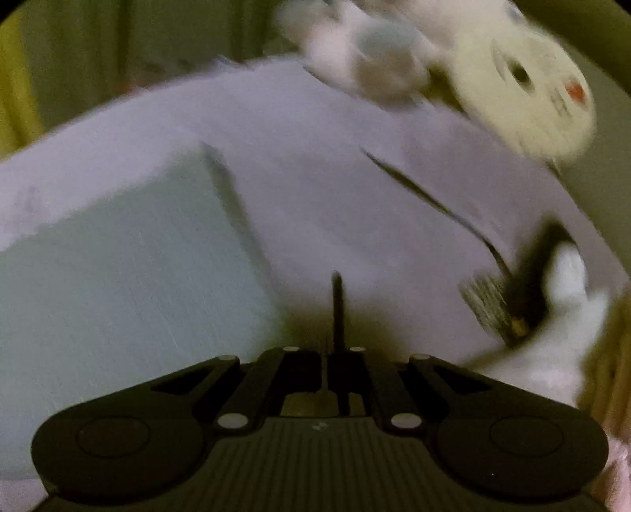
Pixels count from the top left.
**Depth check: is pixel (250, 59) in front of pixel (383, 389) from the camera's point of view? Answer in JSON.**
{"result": false}

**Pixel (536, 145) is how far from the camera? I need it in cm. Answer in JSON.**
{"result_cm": 33.7}

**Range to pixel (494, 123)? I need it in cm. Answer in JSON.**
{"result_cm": 34.7}

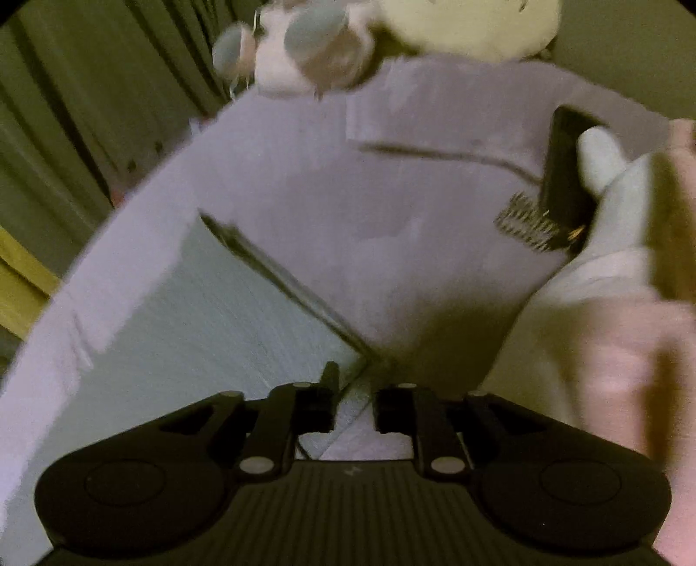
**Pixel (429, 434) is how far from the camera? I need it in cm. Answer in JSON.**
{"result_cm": 6.7}

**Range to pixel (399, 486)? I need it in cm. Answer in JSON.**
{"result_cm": 5.2}

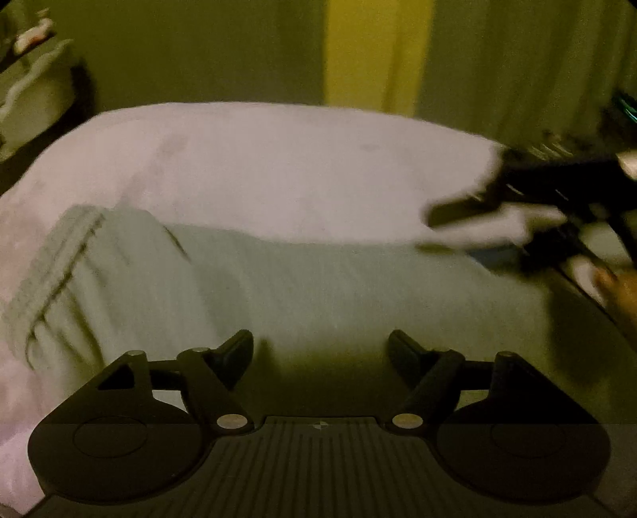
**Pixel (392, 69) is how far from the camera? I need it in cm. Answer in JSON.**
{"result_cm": 90.9}

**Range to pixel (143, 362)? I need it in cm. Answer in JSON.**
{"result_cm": 8.3}

